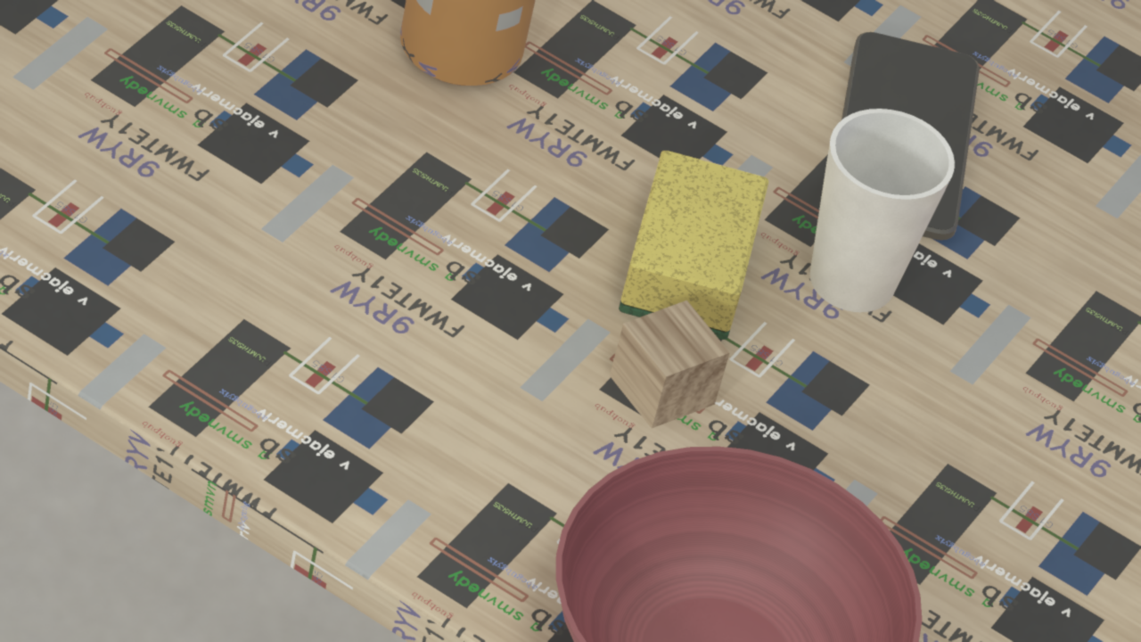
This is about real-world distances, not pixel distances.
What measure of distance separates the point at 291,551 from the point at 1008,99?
1.845 feet

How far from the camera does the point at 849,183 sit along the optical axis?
7.406ft

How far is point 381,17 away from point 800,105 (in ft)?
0.813

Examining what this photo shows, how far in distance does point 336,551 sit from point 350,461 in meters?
0.062

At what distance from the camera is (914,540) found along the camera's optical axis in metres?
2.221

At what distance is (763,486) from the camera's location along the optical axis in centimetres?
216.9

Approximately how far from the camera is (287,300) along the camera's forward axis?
7.426 ft

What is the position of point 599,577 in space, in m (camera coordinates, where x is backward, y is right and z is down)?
(-2.137, 0.015, 0.130)

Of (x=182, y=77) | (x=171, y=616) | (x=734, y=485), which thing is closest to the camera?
(x=734, y=485)

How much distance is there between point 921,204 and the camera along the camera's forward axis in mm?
2260

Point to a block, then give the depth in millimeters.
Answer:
(669,364), 2221 millimeters

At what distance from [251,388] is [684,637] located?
0.268 metres

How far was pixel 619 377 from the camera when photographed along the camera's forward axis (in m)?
2.257

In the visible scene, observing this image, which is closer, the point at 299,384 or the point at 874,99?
the point at 299,384

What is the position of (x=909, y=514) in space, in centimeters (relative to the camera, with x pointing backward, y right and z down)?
(-223.3, 18.0, 10.3)

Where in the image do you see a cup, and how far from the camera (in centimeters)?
(875,205), 225.8 centimeters

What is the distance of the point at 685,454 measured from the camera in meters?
2.156

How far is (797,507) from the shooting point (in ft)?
7.115

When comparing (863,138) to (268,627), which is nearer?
(863,138)
